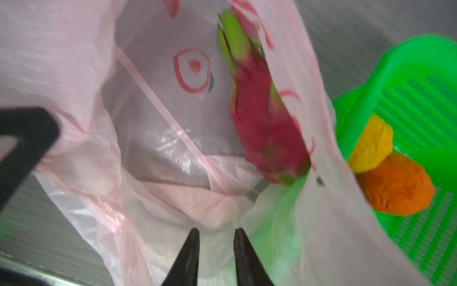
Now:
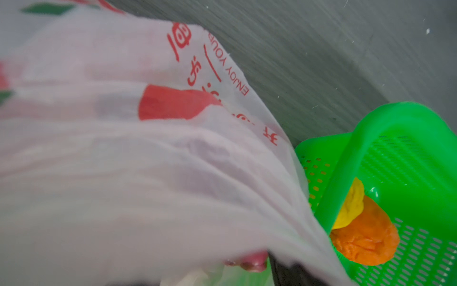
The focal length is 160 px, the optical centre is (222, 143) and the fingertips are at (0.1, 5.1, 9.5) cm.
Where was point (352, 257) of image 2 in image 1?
[383, 206]
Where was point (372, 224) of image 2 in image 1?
[403, 170]
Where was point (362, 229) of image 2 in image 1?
[393, 174]
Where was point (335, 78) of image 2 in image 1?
[364, 46]
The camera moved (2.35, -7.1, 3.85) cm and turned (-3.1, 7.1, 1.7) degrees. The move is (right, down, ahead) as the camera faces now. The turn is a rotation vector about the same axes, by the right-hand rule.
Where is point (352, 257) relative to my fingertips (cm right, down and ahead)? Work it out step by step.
Match in image 1: (383, 206)
Lens distortion: small
Without the rotation = (383, 206) rotated by (3.1, -7.1, -1.7) degrees = (346, 186)
Shift in y = 186 − 257 = -71 px
Pixels from centre = 186 − 143 = 43 px
Depth = (focal length × move down − pixels from centre × move ahead) / shift = (160 × (-7.1) − 43 × 3.85) / (-71) = (-1136 − 165.55) / (-71) = -1301.55 / (-71) = 18.3 cm
Right of the camera ≈ 15.0 cm
Down from the camera ≈ 12.1 cm
Offset = (right, down, depth) − fingertips = (15.0, 12.1, 18.3) − (0.1, 5.1, 9.5) = (14.9, 7.0, 8.8) cm
Would closing now pinch that exact spot? no
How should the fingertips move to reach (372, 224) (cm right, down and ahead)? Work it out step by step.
Match in image 1: (403, 170)
Lens distortion: small
Without the rotation = (403, 170) rotated by (3.1, -7.1, -1.7) degrees = (363, 154)
Shift in y = 154 − 224 = -70 px
Pixels from centre = 154 − 143 = 11 px
Depth = (focal length × move down − pixels from centre × move ahead) / shift = (160 × (-7.1) − 11 × 3.85) / (-70) = (-1136 − 42.35) / (-70) = -1178.35 / (-70) = 16.8 cm
Right of the camera ≈ 15.9 cm
Down from the camera ≈ 8.0 cm
Offset = (right, down, depth) − fingertips = (15.9, 8.0, 16.8) − (0.1, 5.1, 9.5) = (15.8, 2.9, 7.3) cm
Would closing now pinch that exact spot? no
